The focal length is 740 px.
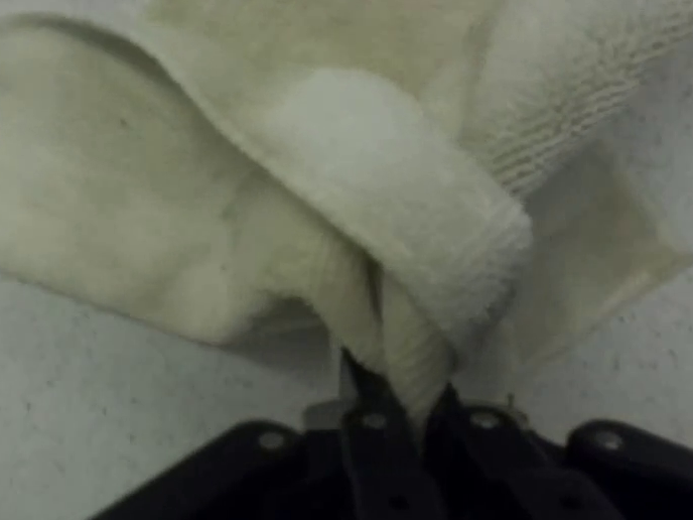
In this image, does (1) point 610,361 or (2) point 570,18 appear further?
(1) point 610,361

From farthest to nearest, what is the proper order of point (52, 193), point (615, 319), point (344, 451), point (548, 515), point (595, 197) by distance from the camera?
point (615, 319), point (595, 197), point (52, 193), point (344, 451), point (548, 515)

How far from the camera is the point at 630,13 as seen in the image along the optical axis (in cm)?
14.6

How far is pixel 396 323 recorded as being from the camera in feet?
0.47

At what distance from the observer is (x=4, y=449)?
0.24 m

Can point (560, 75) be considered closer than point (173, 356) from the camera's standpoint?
Yes

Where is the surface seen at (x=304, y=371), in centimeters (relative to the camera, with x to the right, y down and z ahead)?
(-1.4, 3.7, 24.4)

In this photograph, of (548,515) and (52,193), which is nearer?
(548,515)

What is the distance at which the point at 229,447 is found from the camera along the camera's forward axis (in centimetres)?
11.6

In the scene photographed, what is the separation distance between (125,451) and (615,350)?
0.17 metres

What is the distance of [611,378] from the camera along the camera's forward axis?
0.858 feet

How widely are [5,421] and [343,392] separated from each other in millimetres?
141

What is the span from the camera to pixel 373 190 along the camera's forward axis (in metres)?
0.14

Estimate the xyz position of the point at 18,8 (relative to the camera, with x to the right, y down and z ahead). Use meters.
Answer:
(-0.086, -0.066, 0.188)

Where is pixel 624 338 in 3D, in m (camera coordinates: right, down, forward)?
(0.090, 0.026, 0.256)

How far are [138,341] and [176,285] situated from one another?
2.03 inches

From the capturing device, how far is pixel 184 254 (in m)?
0.19

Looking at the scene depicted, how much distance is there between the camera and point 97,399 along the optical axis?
23.7 cm

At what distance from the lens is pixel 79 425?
9.42 inches

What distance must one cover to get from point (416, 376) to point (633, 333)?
13.4 cm

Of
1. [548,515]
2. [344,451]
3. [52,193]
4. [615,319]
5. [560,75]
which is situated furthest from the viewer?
[615,319]

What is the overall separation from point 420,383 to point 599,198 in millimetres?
89

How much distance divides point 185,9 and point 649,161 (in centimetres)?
14.1
